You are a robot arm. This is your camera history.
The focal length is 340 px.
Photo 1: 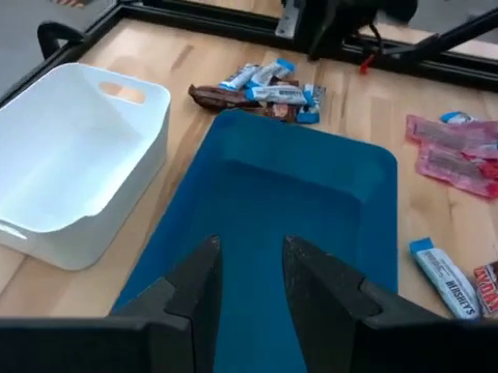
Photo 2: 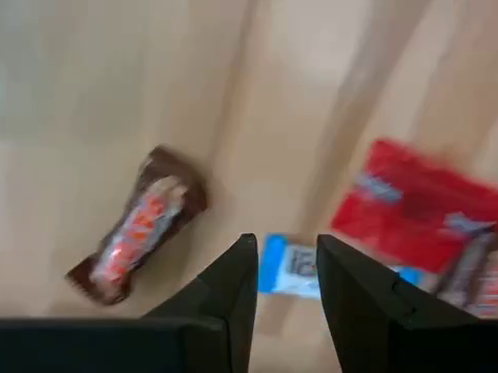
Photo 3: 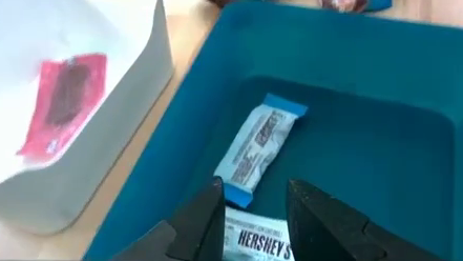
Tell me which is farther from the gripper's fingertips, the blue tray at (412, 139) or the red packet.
the red packet
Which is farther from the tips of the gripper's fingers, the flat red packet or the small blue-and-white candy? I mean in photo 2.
the flat red packet
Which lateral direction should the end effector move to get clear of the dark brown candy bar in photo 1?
right
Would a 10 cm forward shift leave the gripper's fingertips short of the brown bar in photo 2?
no
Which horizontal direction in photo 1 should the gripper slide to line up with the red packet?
right
